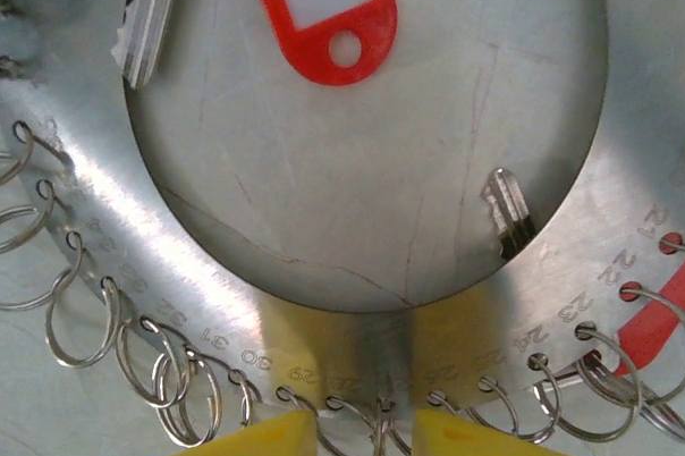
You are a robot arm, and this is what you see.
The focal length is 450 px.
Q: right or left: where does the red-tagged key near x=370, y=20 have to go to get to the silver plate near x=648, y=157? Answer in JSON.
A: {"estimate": "right"}
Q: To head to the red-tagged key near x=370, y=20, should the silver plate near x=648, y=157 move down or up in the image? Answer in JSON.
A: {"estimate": "up"}
